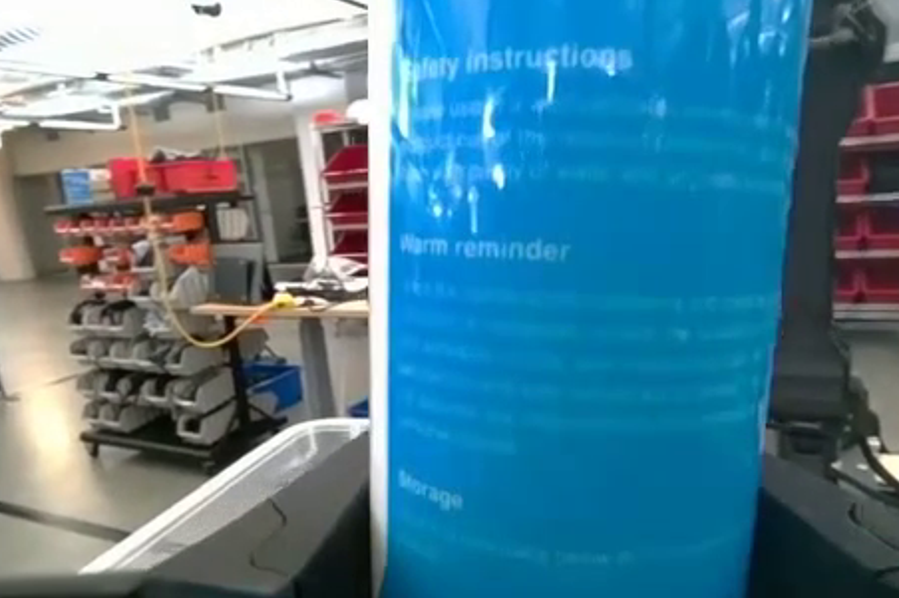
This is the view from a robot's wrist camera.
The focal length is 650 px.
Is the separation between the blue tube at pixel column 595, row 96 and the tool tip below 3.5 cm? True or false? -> false
